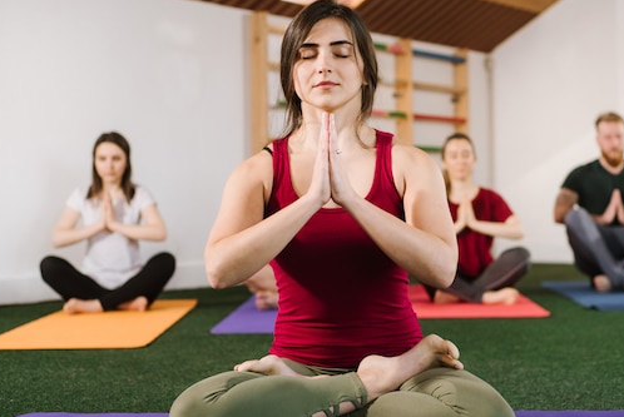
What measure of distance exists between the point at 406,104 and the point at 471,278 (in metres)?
2.60

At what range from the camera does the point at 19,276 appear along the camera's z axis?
4077mm

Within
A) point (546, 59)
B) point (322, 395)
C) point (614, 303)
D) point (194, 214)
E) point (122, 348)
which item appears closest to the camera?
point (322, 395)

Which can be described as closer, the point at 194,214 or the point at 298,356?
the point at 298,356

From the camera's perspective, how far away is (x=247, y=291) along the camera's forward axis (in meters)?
4.47

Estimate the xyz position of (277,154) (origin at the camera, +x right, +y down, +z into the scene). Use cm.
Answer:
(-7, -11, 149)

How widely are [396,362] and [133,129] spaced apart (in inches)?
135

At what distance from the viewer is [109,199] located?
12.1 ft

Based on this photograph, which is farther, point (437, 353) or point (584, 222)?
point (584, 222)

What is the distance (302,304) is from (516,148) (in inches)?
225

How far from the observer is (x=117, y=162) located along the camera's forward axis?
3.62 m

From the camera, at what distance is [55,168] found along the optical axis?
416cm

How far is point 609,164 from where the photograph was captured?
4.02 meters

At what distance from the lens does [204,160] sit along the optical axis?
188 inches

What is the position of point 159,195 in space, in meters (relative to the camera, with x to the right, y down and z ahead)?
(-0.99, -0.08, 4.62)

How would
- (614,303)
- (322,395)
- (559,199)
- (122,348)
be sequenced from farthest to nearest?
1. (559,199)
2. (614,303)
3. (122,348)
4. (322,395)

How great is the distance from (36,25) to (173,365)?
2.63 m

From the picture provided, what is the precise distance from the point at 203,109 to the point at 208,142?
0.72ft

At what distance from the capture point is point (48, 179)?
4.13m

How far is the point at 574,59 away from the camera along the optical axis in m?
6.32

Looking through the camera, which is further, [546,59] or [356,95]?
[546,59]

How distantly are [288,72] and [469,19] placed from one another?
16.7ft

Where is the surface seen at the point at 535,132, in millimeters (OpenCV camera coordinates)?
(2121, -725, 6602)
